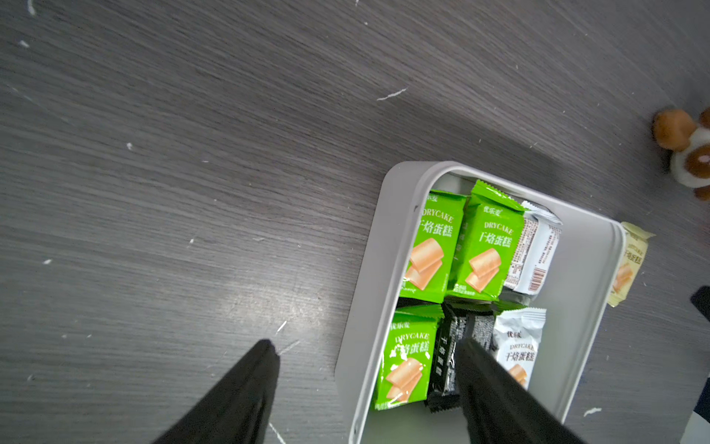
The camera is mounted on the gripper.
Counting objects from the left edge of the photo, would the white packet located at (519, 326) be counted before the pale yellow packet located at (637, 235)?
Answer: Yes
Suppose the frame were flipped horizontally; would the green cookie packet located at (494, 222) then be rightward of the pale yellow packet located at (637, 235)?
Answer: Yes
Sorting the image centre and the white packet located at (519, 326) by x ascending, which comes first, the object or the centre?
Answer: The centre
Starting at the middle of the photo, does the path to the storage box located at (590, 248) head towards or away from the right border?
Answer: Towards
